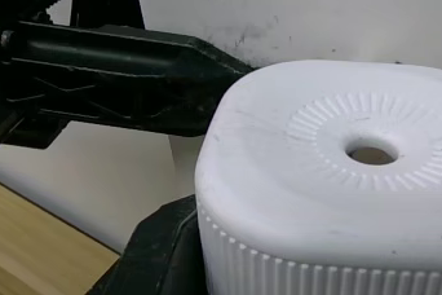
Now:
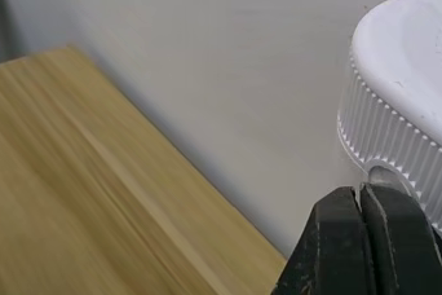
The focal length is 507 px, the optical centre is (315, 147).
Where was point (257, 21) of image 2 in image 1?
hidden
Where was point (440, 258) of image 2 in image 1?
on the gripper
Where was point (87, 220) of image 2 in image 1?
out of view
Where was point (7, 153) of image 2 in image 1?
out of view
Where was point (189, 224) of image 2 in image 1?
[53, 271]
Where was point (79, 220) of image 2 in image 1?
out of view
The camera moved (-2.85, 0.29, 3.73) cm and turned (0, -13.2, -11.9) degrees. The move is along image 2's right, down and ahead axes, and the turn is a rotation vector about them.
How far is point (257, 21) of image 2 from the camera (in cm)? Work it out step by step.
In image 1: hidden, so can't triangulate
Depth by eye ~ 28.6 cm
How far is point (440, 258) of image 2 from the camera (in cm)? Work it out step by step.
In image 1: it moves with the camera, so can't triangulate
Depth by eye ~ 7.1 cm
